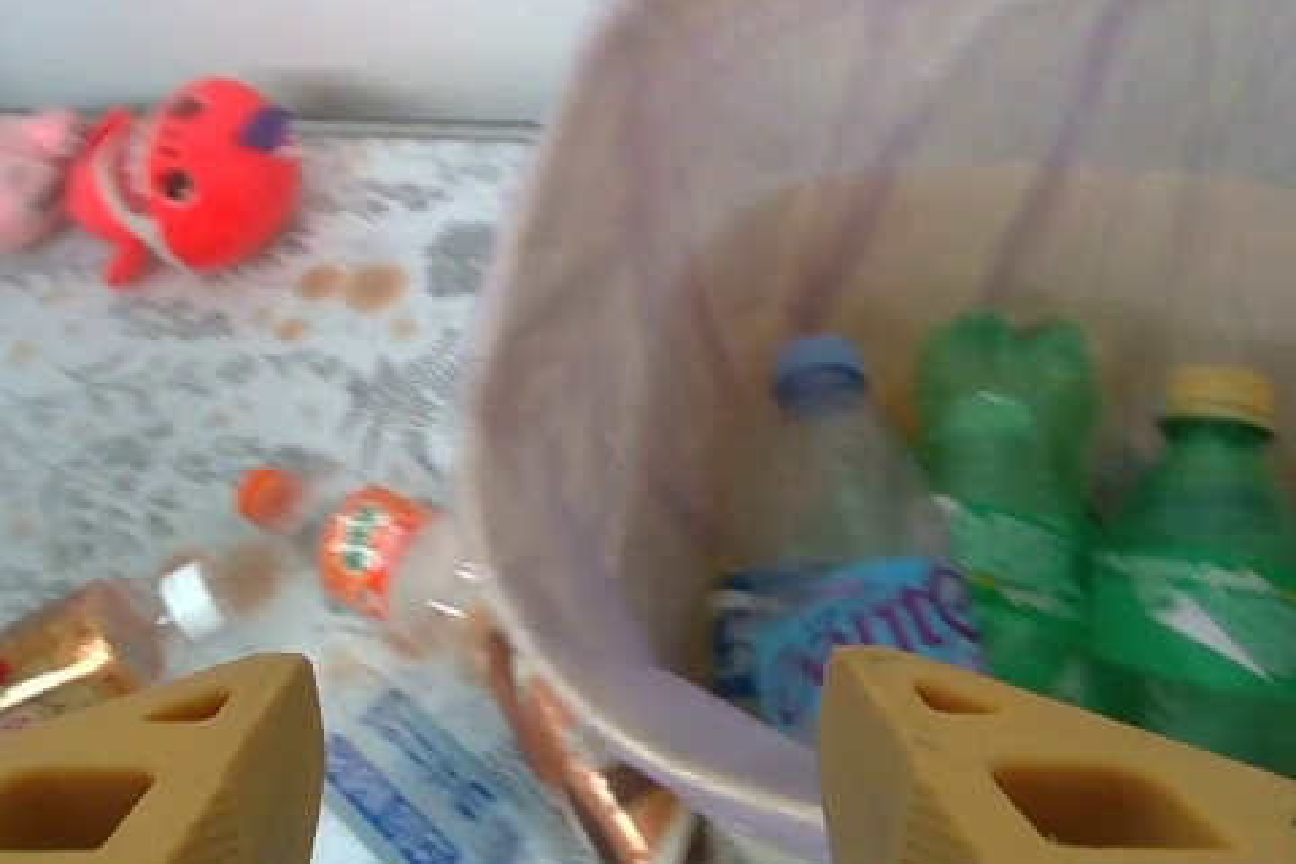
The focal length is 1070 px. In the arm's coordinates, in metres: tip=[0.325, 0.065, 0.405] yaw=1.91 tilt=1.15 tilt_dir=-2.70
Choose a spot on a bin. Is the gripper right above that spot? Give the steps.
Bin: pixel (1121, 103)
Where the gripper would land: below the picture
Offset right in the picture ≈ 0.139 m
Offset up in the picture ≈ 0.222 m
Picture right, in the arm's axes = (cos(yaw), sin(yaw)) = (cos(1.91), sin(1.91)) = (-0.333, 0.943)
Picture up, in the arm's axes = (-sin(yaw), cos(yaw)) = (-0.943, -0.333)
Move = offset right × picture right + offset up × picture up = 0.139 × (-0.333, 0.943) + 0.222 × (-0.943, -0.333) = (-0.256, 0.057) m
Goal = tip + move = (0.325, 0.065) + (-0.256, 0.057) = (0.069, 0.122) m
Length of the move = √((-0.256)² + 0.057²) = 0.262 m
Lined up (within 0.02 m)? 0.262 ≥ 0.02, so no
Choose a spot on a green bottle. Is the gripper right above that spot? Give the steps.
Green bottle: pixel (1205, 581)
Where the gripper would land: below the picture
Offset right in the picture ≈ 0.130 m
Offset up in the picture ≈ 0.093 m
Picture right, in the arm's axes = (cos(yaw), sin(yaw)) = (cos(1.91), sin(1.91)) = (-0.333, 0.943)
Picture up, in the arm's axes = (-sin(yaw), cos(yaw)) = (-0.943, -0.333)
Move = offset right × picture right + offset up × picture up = 0.130 × (-0.333, 0.943) + 0.093 × (-0.943, -0.333) = (-0.131, 0.092) m
Goal = tip + move = (0.325, 0.065) + (-0.131, 0.092) = (0.194, 0.157) m
Length of the move = √((-0.131)² + 0.092²) = 0.160 m
Lined up (within 0.02 m)? 0.160 ≥ 0.02, so no
